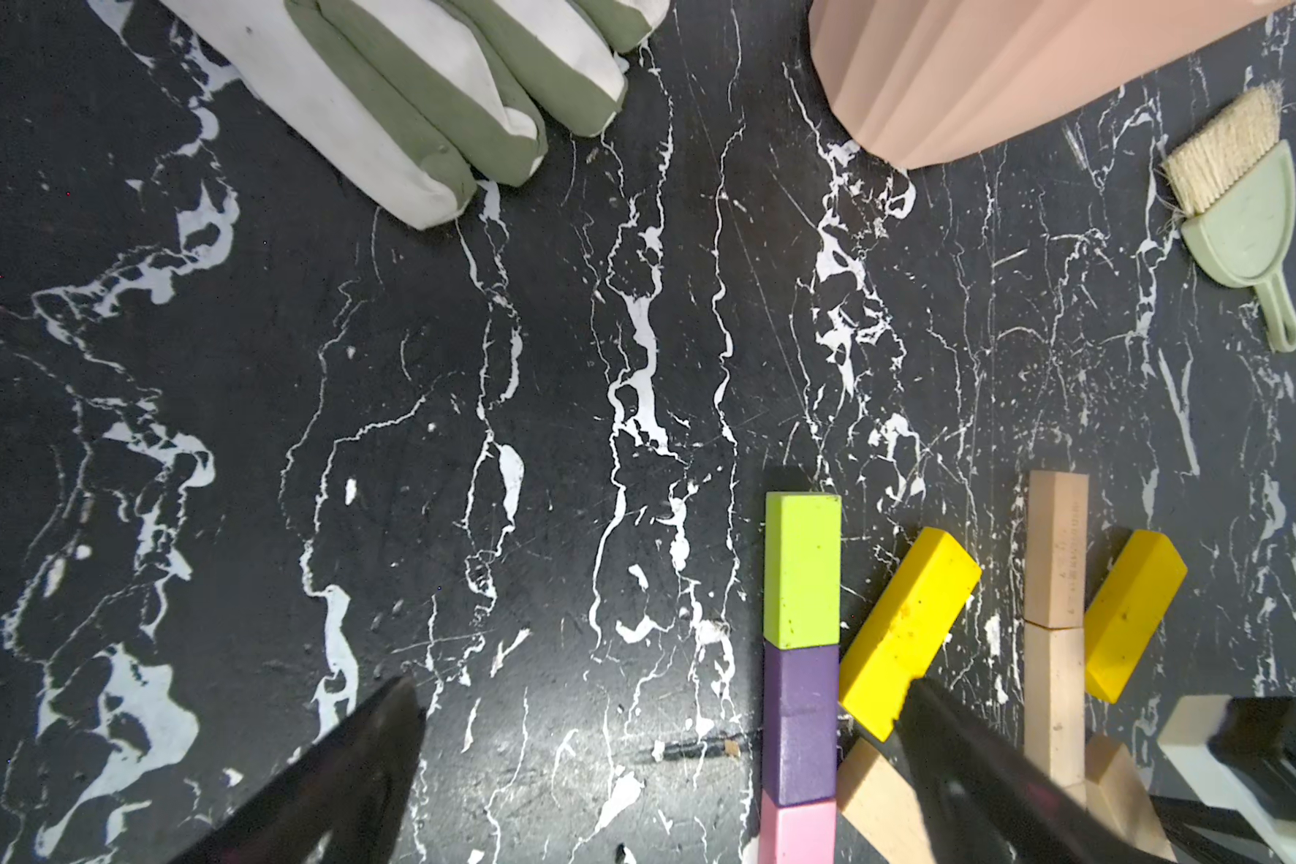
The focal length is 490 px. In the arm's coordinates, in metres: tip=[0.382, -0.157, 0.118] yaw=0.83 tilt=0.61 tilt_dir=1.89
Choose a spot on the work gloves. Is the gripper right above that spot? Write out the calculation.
Work gloves: at (407, 99)
Where the gripper would land: (584, 578)
Offset right in the picture ≈ -0.064 m
Offset up in the picture ≈ 0.166 m
Picture right, in the arm's axes = (cos(yaw), sin(yaw)) = (cos(0.83), sin(0.83)) = (0.675, 0.738)
Picture up, in the arm's axes = (-sin(yaw), cos(yaw)) = (-0.738, 0.675)
Move = offset right · picture right + offset up · picture up = -0.064 · (0.675, 0.738) + 0.166 · (-0.738, 0.675) = (-0.166, 0.065) m
New position = tip + move = (0.382, -0.157) + (-0.166, 0.065) = (0.216, -0.092) m
Distance to move = √((-0.166)² + 0.065²) = 0.178 m
Lined up (within 0.02 m)? 0.178 ≥ 0.02, so no
